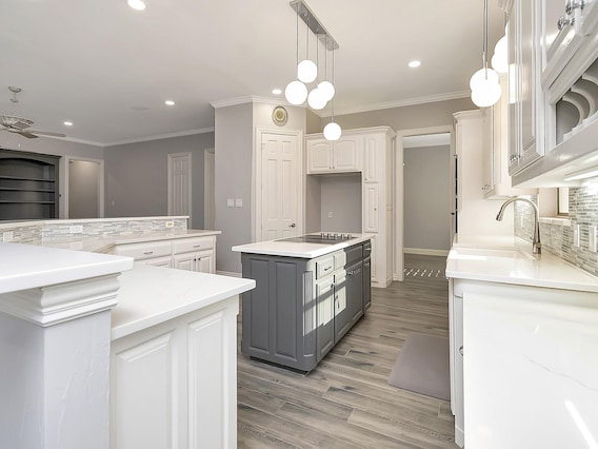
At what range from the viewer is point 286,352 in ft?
7.75

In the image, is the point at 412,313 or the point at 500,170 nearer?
the point at 500,170

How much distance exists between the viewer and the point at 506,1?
184 centimetres

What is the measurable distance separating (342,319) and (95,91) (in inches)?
186

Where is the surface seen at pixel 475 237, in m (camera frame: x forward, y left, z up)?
(3.47, -1.87, -0.14)

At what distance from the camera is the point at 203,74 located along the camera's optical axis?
4.14 meters

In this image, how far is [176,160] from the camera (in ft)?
23.6

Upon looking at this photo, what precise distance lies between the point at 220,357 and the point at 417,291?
162 inches

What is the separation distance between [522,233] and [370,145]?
8.14 ft

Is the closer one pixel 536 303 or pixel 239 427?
pixel 536 303

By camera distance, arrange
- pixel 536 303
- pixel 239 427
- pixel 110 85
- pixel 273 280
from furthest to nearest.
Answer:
pixel 110 85
pixel 273 280
pixel 239 427
pixel 536 303

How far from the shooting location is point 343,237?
3.24 metres

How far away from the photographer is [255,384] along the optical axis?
2224mm

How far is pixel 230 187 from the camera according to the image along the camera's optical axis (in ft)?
17.0

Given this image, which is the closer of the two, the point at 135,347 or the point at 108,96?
the point at 135,347

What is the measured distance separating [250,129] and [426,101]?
2773 millimetres

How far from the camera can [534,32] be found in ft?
3.90

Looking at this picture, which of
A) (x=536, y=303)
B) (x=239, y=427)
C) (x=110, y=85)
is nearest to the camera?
(x=536, y=303)

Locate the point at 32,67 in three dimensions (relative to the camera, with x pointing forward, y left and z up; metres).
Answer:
(3.89, 3.26, 1.91)

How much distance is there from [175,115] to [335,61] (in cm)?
339

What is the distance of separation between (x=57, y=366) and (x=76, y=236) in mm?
3083

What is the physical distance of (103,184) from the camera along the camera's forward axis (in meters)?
8.17

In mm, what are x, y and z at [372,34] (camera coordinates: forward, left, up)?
(3260, -733, 1910)
